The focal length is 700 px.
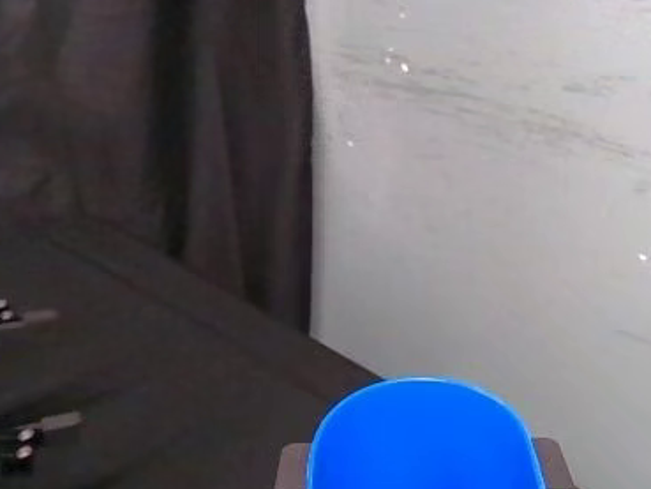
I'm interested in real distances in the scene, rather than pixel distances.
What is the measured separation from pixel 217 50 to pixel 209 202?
0.194m

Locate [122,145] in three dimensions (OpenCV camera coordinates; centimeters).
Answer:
(-24.2, -11.8, 85.2)

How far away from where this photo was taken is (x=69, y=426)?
374 mm

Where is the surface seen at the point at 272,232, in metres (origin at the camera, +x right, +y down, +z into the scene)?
(-0.069, -0.016, 0.936)

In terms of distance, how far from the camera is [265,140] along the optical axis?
35.20 inches

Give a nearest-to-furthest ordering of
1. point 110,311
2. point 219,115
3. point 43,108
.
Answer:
point 110,311 → point 43,108 → point 219,115

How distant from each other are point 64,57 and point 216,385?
1.489ft

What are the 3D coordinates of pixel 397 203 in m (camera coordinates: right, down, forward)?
(0.093, -0.051, 0.882)

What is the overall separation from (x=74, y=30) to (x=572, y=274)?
61.0 centimetres

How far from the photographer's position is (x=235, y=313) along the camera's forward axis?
25.80 inches

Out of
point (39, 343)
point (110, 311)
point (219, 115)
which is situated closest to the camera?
point (39, 343)

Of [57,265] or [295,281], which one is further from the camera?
[295,281]

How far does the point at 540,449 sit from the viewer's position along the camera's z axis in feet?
0.569

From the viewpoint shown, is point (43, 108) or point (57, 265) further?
point (43, 108)

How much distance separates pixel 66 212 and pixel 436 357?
500 mm

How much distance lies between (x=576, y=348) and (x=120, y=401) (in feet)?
1.582

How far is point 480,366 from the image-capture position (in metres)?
0.857

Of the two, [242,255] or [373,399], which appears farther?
[242,255]

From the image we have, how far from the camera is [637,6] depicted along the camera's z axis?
0.607 meters

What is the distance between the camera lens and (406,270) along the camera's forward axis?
0.901 metres

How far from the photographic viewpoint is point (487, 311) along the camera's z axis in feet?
2.707

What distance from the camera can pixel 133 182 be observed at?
87.4 cm

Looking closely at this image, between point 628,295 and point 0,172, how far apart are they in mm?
698
